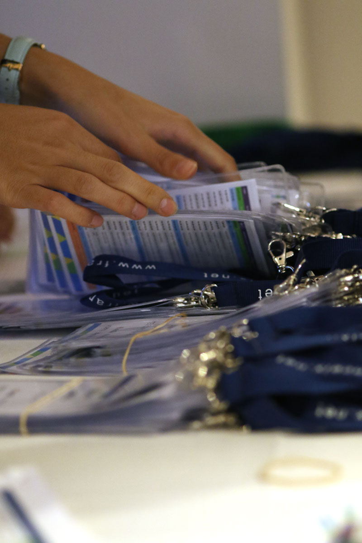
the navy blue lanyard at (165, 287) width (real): 19 mm
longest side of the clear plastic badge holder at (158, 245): 159 mm
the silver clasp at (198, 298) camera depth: 430 mm
